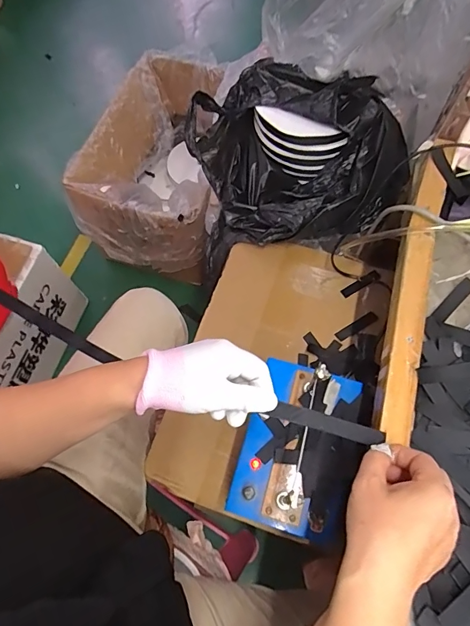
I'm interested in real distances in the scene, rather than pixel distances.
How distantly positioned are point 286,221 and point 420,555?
0.48m

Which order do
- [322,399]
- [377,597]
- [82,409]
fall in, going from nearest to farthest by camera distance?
[377,597]
[82,409]
[322,399]

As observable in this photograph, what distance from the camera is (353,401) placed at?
0.47 metres

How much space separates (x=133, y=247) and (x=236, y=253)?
1.489 feet

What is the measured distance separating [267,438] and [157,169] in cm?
102.4

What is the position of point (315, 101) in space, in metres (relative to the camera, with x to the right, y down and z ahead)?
(0.131, -0.343, 0.667)

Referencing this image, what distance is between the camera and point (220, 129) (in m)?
0.77

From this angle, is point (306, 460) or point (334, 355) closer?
point (306, 460)

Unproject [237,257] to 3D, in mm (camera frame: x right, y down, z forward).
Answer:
(4, -94, 692)

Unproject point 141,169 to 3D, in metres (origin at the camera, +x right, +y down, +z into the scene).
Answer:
(-0.268, -0.410, 1.170)

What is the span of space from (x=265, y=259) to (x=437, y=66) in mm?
352

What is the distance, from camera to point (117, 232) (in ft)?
3.32

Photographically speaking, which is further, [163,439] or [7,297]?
[163,439]

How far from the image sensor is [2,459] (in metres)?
0.33

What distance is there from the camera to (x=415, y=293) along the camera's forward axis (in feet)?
1.40

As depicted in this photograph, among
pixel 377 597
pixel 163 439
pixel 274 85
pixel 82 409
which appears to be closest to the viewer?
pixel 377 597

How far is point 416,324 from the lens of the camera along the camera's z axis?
16.30 inches

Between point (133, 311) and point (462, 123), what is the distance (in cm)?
52.5

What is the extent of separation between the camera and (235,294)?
0.66 metres

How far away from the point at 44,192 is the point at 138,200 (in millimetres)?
623

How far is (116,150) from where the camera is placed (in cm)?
104.2

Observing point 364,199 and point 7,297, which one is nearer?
point 7,297

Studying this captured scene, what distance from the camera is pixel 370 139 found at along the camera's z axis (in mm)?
664
